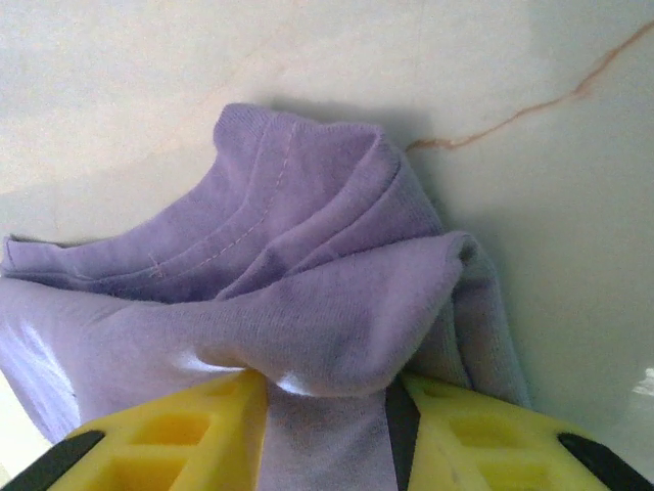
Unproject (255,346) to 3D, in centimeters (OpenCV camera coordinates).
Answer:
(-1.4, 2.1, 8.3)

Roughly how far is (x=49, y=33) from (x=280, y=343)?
0.361 feet

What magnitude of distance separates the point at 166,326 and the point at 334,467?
0.183 feet

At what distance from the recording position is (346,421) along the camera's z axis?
0.314 feet

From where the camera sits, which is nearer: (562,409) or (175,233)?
(562,409)

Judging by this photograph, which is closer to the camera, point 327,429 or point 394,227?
point 394,227

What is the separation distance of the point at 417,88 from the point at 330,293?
41mm

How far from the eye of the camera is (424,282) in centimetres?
7.1

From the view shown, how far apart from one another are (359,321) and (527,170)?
40 millimetres

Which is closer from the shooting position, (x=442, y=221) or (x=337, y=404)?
(x=442, y=221)

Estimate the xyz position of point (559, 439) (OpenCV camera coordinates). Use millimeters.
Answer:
(36, 30, 61)

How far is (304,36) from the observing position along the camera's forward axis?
73 mm

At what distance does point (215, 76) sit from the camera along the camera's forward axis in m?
0.088

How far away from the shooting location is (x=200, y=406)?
0.072 meters

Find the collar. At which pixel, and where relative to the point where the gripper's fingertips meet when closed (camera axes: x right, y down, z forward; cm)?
(238, 151), offset (-2.0, -5.4, -0.7)

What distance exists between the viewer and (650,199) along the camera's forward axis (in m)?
0.056

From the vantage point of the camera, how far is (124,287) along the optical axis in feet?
0.435

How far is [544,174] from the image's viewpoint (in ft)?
0.202
